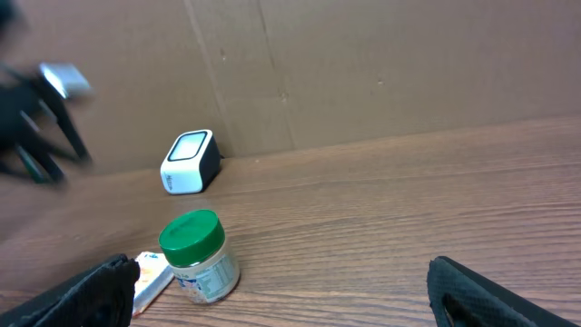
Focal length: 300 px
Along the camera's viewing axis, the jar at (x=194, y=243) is 29.1 cm out.
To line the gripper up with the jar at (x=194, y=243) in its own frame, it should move 9.3 cm to the left and 12.3 cm down.
